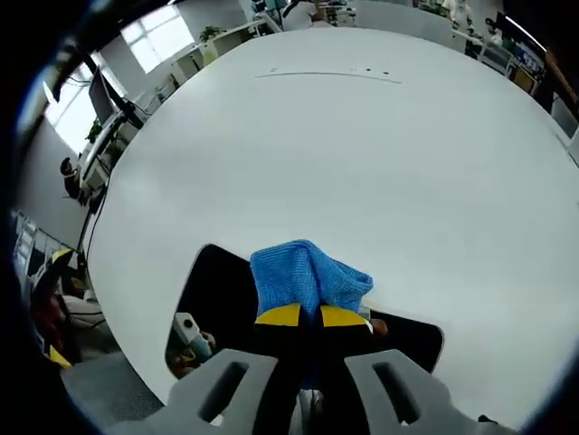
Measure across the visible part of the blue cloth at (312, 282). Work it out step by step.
Real span: about 4.1 cm
Edge pixels: (306, 240), (316, 309)
Span in the image = sqrt((316 - 306)^2 + (309 - 240)^2) = 70 px
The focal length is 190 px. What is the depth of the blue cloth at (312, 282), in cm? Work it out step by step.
Distance = focal length * real span / span in the image = 190 * 4.1 / 70 = 11.1 cm
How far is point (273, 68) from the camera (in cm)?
31.0
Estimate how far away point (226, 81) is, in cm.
33.7
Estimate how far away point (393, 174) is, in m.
0.161
